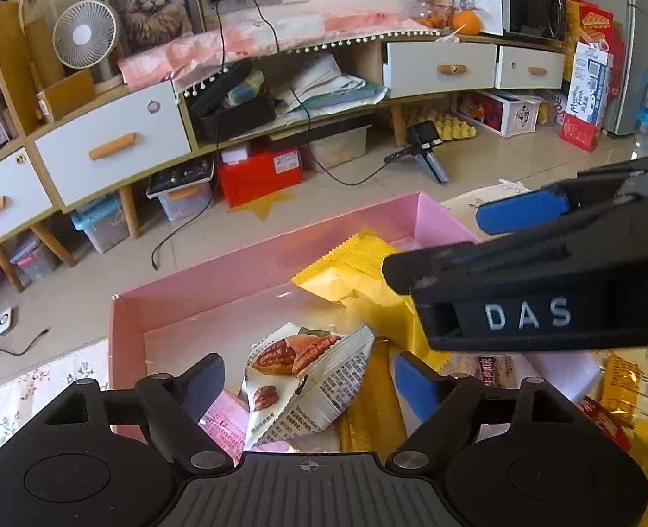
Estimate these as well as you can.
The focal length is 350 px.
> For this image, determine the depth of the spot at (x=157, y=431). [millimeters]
It's 67 millimeters away.
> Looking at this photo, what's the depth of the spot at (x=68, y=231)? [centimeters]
The spot at (x=68, y=231) sits about 81.1 centimeters away.
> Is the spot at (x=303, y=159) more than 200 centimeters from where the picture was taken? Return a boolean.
False
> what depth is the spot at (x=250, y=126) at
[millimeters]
Roughly 813 millimeters from the viewpoint.
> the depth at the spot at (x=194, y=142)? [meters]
Close to 0.778 meters.
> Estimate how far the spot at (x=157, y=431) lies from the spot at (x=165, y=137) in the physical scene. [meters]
About 0.823 meters.
